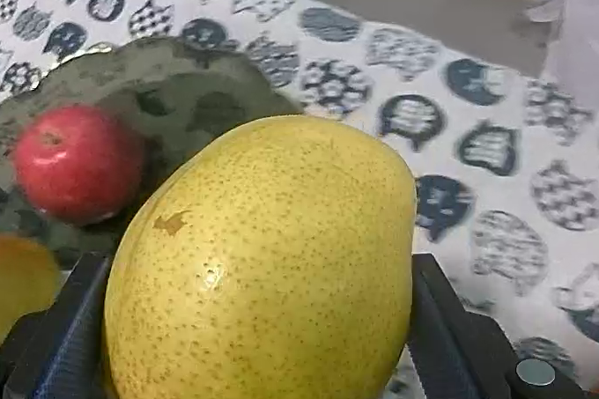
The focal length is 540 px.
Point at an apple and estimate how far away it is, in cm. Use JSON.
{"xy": [76, 159], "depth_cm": 28.3}
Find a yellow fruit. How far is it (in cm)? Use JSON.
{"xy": [257, 306], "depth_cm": 7.9}
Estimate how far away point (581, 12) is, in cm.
56.8
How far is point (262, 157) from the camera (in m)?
0.095
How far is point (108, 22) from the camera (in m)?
0.407
